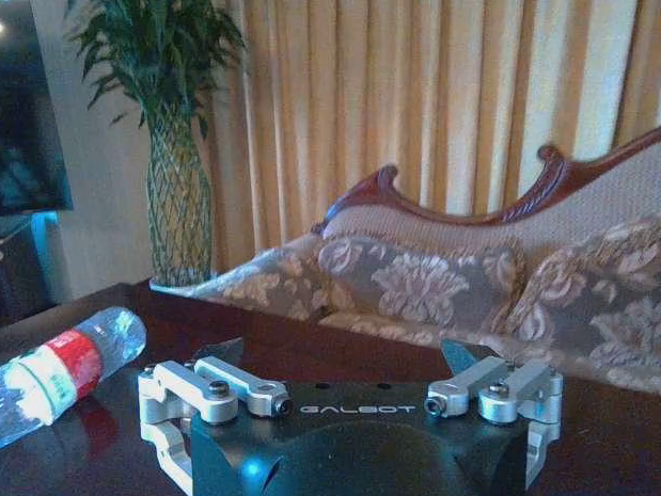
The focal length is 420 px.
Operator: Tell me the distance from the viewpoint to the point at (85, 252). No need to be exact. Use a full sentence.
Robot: The point at (85, 252) has a depth from the camera of 245 centimetres.
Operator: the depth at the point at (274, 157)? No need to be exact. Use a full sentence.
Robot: From the viewpoint of this photo, the point at (274, 157) is 249 centimetres away.
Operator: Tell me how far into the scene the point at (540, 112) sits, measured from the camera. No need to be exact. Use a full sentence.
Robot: Relative to the camera, the point at (540, 112) sits at a depth of 185 centimetres.
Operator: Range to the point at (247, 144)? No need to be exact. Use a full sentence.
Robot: From the viewpoint of this photo, the point at (247, 144) is 255 centimetres away.
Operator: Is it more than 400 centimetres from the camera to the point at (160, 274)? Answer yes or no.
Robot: no
